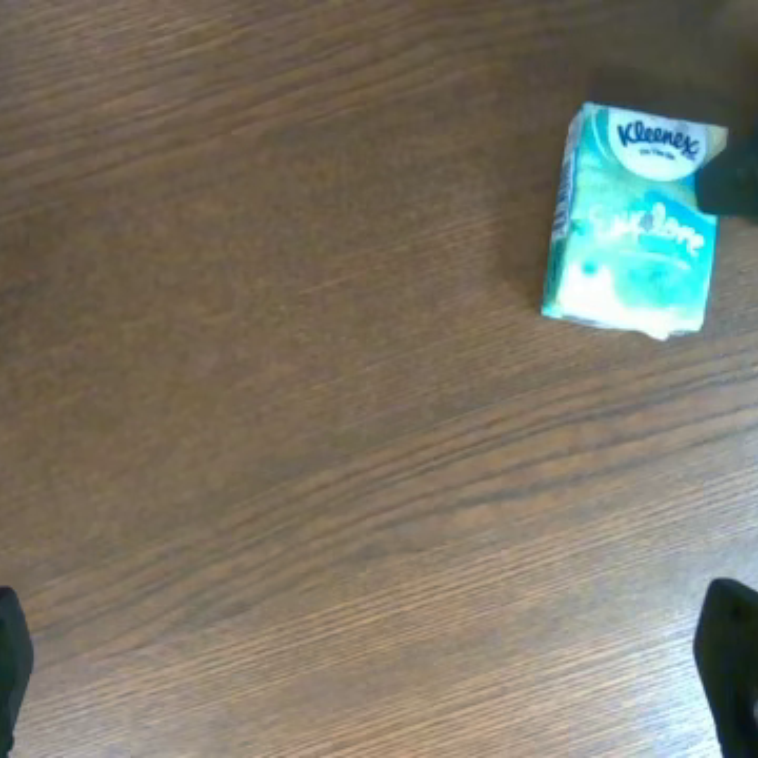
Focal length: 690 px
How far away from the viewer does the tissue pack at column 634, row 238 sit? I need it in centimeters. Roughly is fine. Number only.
24
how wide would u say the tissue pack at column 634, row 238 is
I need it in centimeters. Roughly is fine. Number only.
6
